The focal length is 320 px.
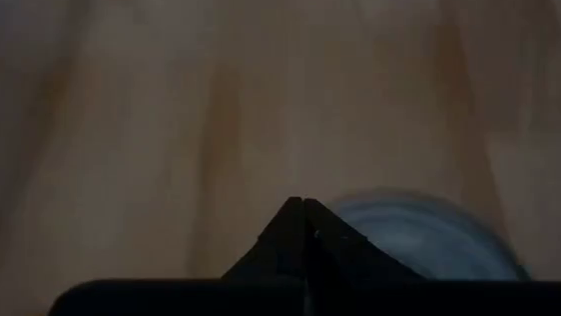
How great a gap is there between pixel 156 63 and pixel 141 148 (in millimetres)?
62

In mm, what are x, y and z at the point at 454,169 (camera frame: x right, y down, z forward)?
(78, 5, 145)

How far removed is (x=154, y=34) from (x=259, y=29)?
77 millimetres

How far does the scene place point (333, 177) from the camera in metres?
0.156

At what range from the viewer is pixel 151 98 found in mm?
202

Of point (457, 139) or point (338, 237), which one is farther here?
point (457, 139)

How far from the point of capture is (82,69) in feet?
0.742

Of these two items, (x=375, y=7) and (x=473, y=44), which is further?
(x=375, y=7)

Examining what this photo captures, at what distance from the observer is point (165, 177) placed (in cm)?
17.7

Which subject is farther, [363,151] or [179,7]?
[179,7]

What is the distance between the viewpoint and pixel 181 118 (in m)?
0.190

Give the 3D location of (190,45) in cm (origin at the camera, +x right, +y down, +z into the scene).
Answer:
(-5.9, -7.4, 21.2)

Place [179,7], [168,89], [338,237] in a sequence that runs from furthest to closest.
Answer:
[179,7]
[168,89]
[338,237]

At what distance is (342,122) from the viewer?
0.166m

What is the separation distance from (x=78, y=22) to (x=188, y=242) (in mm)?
204

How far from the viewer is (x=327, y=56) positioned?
184mm

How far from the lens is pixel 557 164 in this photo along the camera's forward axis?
0.137 metres

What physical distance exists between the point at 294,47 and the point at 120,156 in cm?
12.2

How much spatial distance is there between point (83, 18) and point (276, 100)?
0.600ft

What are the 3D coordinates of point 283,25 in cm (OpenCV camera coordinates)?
(0.2, -8.2, 20.1)

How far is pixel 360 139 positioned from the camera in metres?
0.161

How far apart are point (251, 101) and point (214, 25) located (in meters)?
0.069

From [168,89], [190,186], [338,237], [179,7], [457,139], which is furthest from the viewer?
[179,7]
